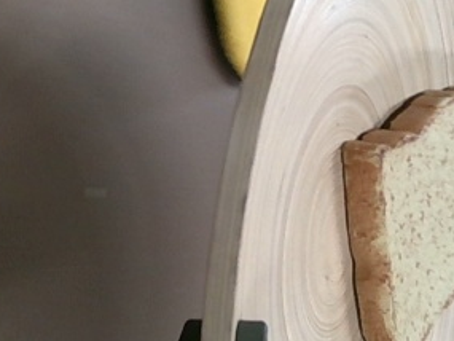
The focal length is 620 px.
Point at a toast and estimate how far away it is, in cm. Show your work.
Pixel: (435, 220)
Endpoints: (417, 95), (435, 320)
Apparent span = sqrt((435 - 417)**2 + (320 - 95)**2) = 226 px
Physical span ~ 11.3 cm
Distance = focal length * physical span / apparent span = 620 * 11.3 / 226 = 31.0 cm
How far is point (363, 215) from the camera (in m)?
0.265
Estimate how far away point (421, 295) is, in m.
0.296
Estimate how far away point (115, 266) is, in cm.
37.9
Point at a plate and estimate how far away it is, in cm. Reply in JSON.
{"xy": [368, 59], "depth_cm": 26.7}
